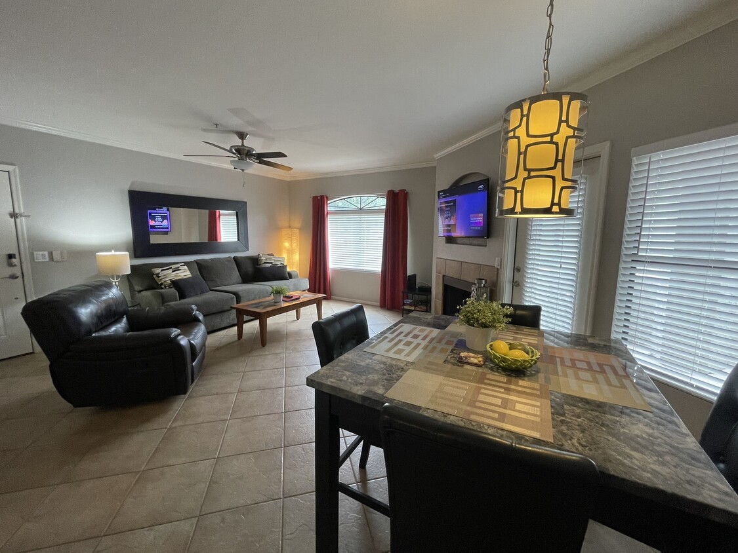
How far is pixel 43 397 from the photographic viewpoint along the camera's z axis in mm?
2457

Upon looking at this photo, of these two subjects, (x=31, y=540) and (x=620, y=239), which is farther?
(x=620, y=239)

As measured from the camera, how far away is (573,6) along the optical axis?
1.50 meters

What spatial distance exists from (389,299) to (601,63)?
4099 mm

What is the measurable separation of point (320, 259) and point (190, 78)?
13.5 ft

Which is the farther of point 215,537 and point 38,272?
point 38,272

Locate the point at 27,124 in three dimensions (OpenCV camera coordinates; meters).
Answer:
(-3.66, -1.63, 3.12)

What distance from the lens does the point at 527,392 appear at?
1.05m

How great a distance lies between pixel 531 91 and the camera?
242 centimetres

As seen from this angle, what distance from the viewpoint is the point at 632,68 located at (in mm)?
1914

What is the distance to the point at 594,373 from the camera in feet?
4.04

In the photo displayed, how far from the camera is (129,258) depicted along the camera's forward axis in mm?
3877

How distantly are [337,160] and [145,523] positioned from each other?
4.69 metres

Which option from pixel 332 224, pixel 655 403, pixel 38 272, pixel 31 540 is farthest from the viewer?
pixel 332 224

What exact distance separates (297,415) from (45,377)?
2.59 meters

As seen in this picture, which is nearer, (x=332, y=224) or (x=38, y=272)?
(x=38, y=272)

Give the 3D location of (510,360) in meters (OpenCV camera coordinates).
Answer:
(0.58, 0.34, 1.19)

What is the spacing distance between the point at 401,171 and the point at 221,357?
4.02 metres

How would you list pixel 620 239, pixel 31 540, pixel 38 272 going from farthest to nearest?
pixel 38 272 > pixel 620 239 > pixel 31 540

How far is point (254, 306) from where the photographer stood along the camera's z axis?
12.4 ft

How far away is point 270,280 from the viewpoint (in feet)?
17.3

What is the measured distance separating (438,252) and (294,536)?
3.82 metres

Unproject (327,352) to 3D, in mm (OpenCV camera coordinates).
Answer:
(-218, 400, 1536)
